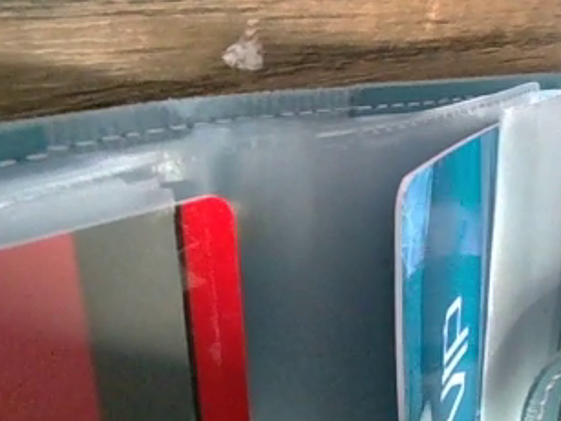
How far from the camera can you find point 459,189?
89mm

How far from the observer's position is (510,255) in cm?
10.0

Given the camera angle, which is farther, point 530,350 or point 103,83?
point 530,350

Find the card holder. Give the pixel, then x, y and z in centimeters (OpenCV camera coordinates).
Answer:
[2,149], at (-2.6, -0.6, 7.3)

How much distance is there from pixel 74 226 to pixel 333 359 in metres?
0.038

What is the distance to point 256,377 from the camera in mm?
85

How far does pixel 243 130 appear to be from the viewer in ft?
0.265

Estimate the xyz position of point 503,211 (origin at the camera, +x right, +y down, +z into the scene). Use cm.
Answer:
(3.1, 0.0, 9.7)

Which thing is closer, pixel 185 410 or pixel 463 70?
pixel 185 410

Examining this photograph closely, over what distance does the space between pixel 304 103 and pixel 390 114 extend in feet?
0.038

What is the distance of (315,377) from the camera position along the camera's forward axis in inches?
3.55

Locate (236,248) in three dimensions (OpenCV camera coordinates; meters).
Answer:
(-0.004, 0.004, 0.079)

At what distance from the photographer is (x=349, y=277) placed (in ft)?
0.293

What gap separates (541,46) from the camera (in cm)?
11.9

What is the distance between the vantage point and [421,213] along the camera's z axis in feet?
0.277

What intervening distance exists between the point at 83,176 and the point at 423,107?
0.047 metres

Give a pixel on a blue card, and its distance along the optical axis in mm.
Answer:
[457,277], 92 mm

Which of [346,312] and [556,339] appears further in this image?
[556,339]

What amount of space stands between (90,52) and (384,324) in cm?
4.8
